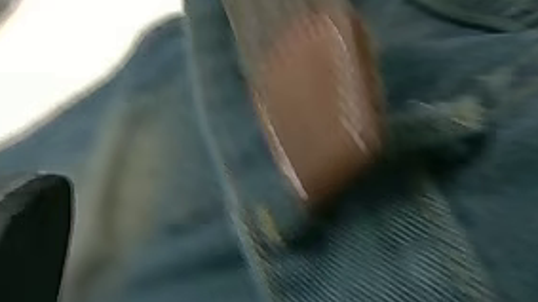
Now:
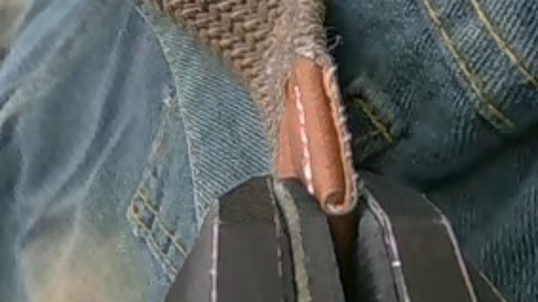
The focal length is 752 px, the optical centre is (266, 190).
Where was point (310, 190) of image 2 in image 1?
moved
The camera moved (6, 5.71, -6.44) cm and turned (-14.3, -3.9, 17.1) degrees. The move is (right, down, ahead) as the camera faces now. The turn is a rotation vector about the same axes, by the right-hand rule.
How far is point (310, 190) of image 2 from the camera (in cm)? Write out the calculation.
In image 1: it moved, so can't triangulate
Depth ≈ 8.3 cm
